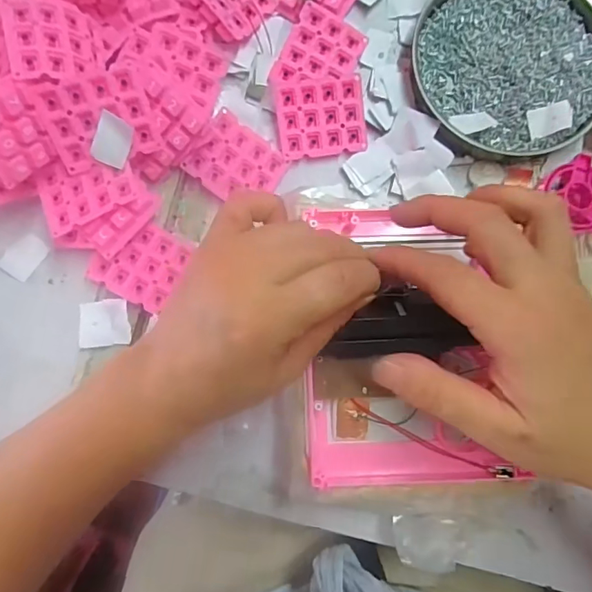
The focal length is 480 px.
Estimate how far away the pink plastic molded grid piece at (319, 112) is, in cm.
33.2
